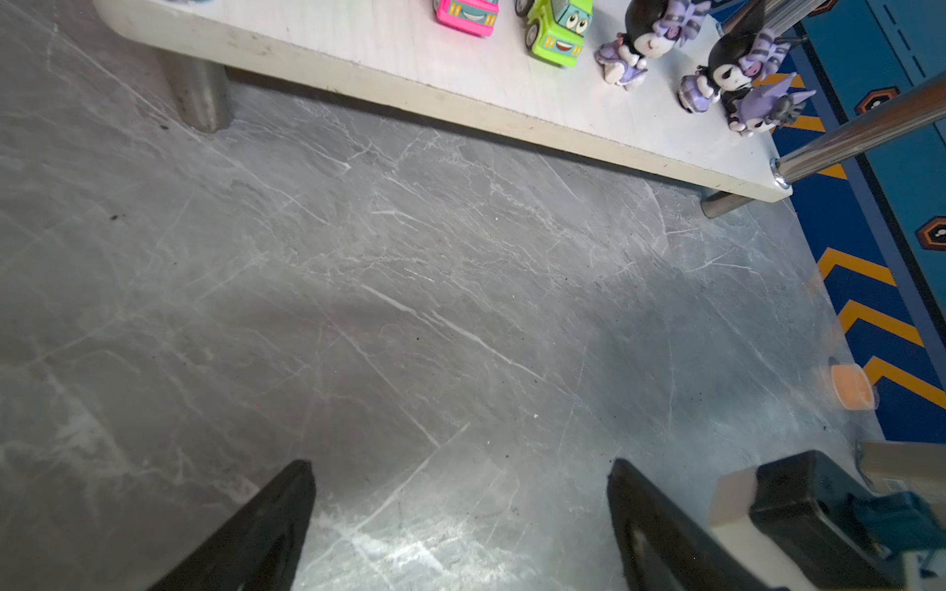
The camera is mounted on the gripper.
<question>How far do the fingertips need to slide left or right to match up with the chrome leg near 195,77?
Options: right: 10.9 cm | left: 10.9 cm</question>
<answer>left: 10.9 cm</answer>
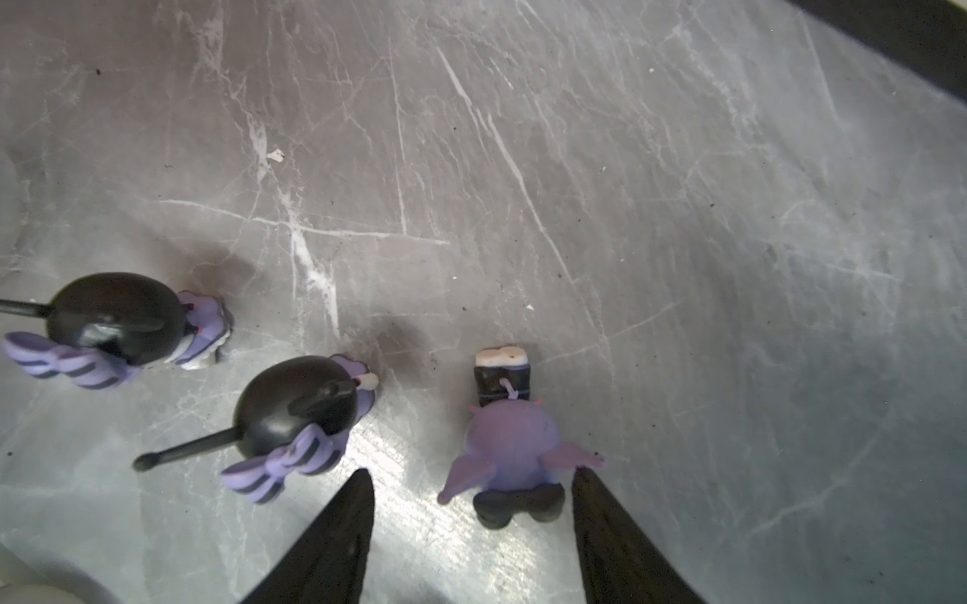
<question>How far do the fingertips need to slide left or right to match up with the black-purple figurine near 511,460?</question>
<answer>right: 1.2 cm</answer>
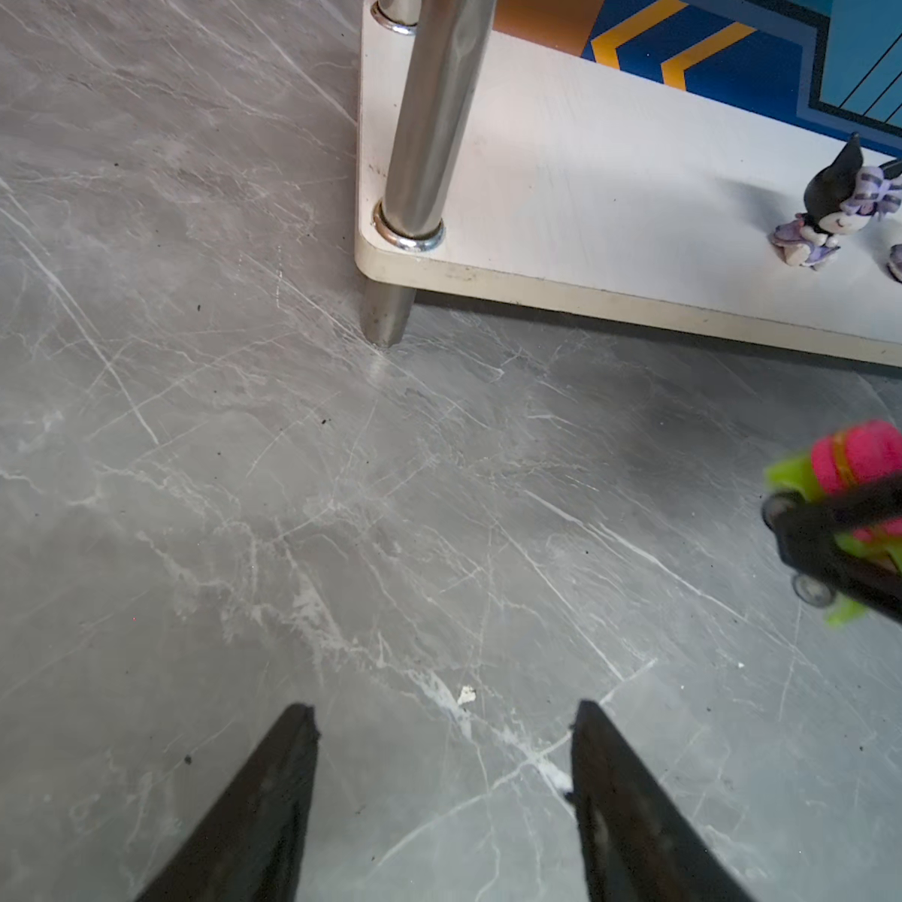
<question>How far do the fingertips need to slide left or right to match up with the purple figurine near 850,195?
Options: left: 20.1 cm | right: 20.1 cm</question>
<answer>right: 20.1 cm</answer>
